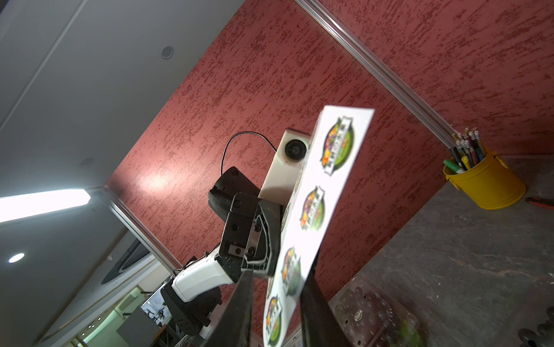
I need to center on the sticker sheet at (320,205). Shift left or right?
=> Right
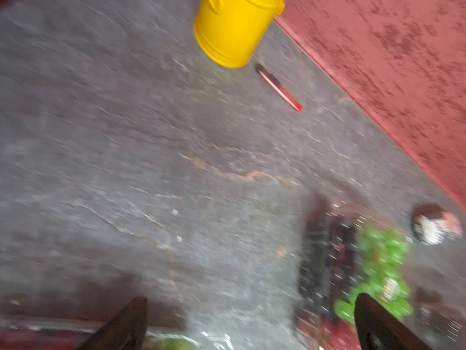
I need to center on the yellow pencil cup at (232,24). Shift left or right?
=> Left
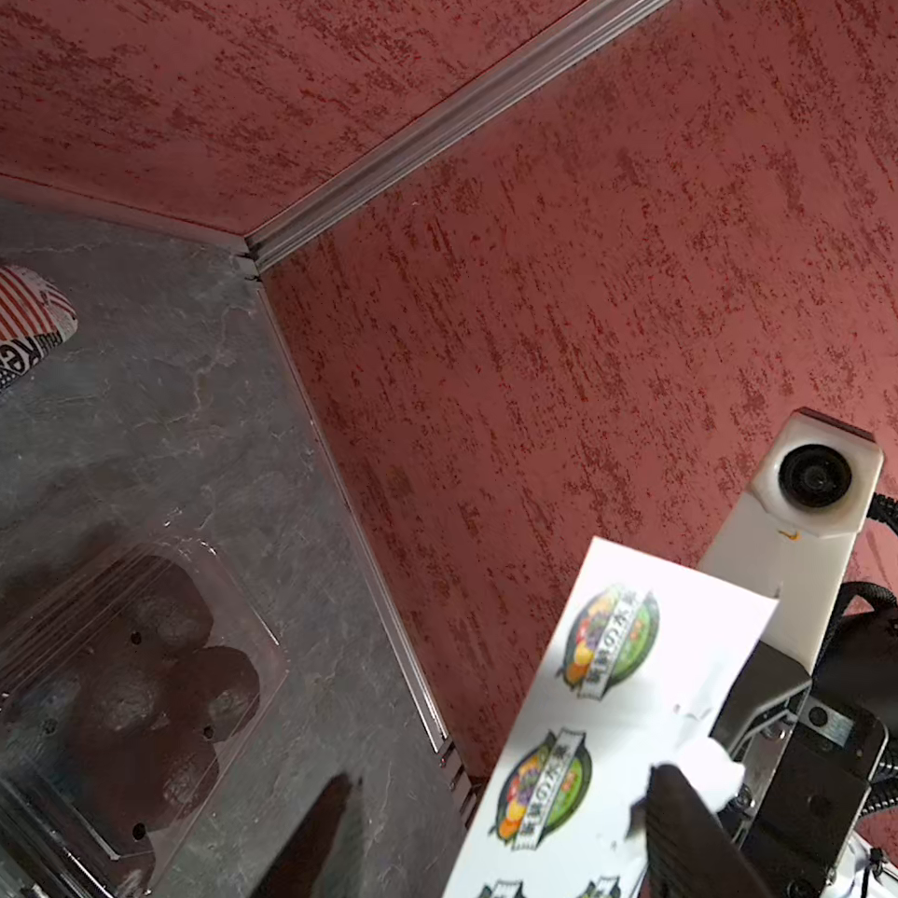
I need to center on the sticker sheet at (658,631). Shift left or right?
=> Right
